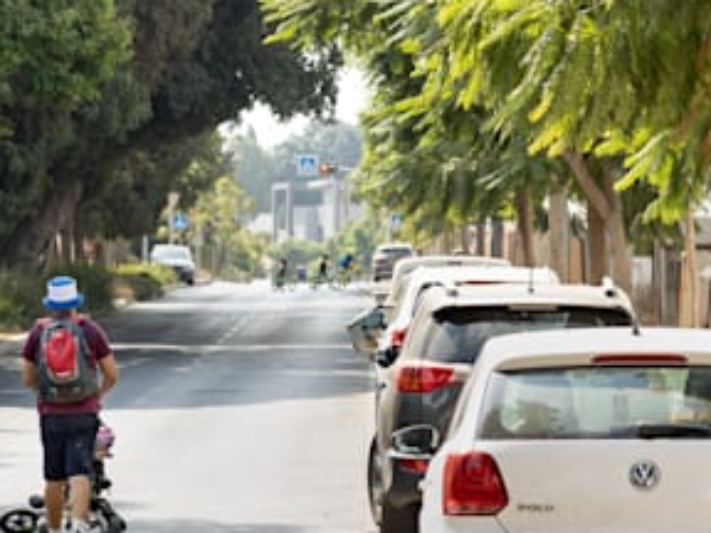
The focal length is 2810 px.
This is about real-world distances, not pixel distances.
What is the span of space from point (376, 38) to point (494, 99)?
11.2 m

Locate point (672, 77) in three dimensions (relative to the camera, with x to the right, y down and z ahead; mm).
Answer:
(1651, -983, 14635)

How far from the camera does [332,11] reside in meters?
29.7

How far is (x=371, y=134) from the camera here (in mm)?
39814

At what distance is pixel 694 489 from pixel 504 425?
34.3 inches

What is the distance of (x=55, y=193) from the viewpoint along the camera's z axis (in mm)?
64676

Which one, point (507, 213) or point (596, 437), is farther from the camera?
point (507, 213)

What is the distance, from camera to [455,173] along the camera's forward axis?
38.0 meters

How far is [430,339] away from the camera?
708 inches

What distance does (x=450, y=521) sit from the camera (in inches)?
451

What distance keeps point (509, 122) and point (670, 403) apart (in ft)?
25.5

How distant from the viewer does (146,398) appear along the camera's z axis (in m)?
39.6

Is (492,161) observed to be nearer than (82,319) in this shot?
No

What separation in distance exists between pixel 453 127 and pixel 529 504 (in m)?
21.0

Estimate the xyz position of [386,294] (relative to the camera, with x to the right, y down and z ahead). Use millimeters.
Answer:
(499, 459, 45560)

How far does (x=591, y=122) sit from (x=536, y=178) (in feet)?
60.6

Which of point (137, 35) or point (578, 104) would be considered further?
point (137, 35)

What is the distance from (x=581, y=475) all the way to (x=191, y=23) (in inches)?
1886

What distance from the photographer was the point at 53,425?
59.1 feet

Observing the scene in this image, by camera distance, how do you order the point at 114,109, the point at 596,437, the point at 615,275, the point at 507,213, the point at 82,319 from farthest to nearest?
the point at 114,109 → the point at 507,213 → the point at 615,275 → the point at 82,319 → the point at 596,437

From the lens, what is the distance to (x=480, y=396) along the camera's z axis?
11.8 meters

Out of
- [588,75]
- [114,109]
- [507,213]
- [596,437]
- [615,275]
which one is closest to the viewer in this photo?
[596,437]

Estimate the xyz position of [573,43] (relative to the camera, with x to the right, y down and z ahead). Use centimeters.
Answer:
(121, -123, 1552)
